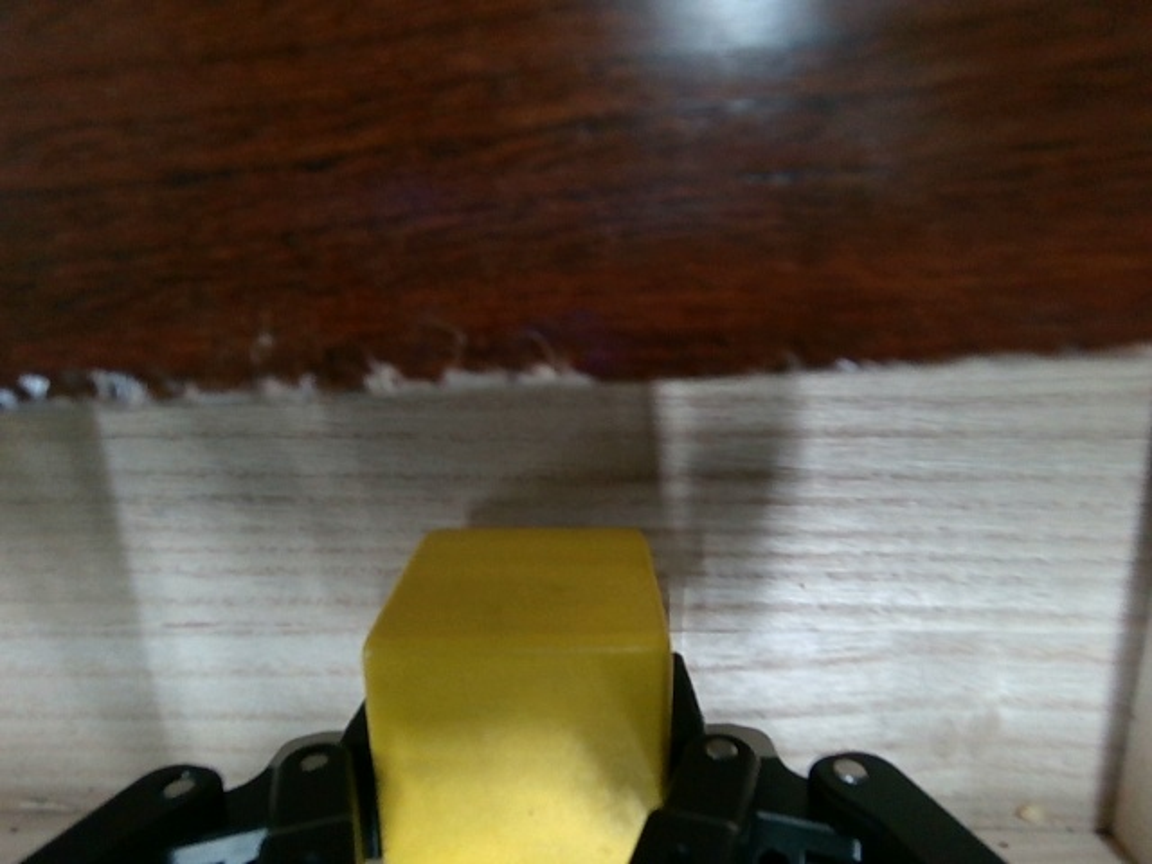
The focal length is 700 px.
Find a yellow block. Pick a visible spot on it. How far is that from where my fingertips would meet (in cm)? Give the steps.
Where the fingertips would meet: pixel (534, 688), depth ≈ 16.4 cm
Yellow block: pixel (517, 656), depth ≈ 11.1 cm
Forward = object depth - fingertip depth = 11.1 - 16.4 = -5.3 cm
Right of the fingertips ≈ 0.1 cm
Down from the fingertips ≈ -2.4 cm
Distance = √(forward² + right² + down²) = √((-5.3)² + 0.1² + (-2.4)²) = 5.8 cm
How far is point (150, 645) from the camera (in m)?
0.177
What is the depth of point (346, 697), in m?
0.177
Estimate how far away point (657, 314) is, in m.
0.062
